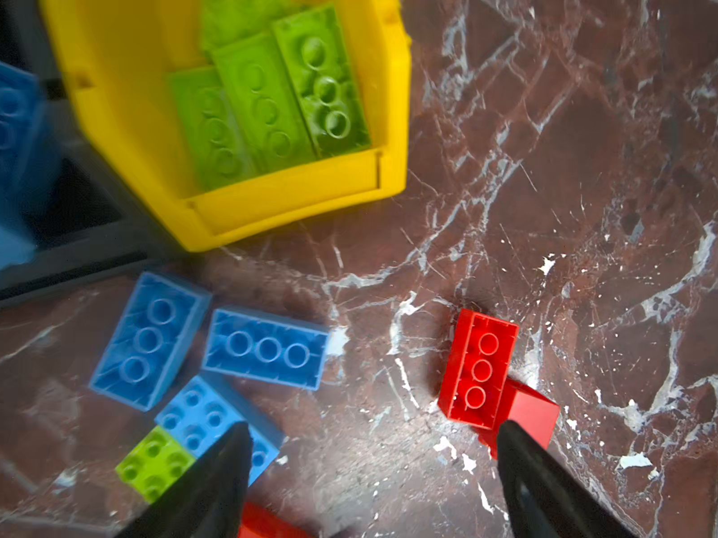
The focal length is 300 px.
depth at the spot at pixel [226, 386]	18.9 centimetres
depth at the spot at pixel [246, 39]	15.4 centimetres
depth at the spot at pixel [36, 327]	18.5 centimetres
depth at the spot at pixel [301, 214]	16.2 centimetres
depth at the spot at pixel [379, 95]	14.0 centimetres
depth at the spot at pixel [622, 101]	21.2 centimetres
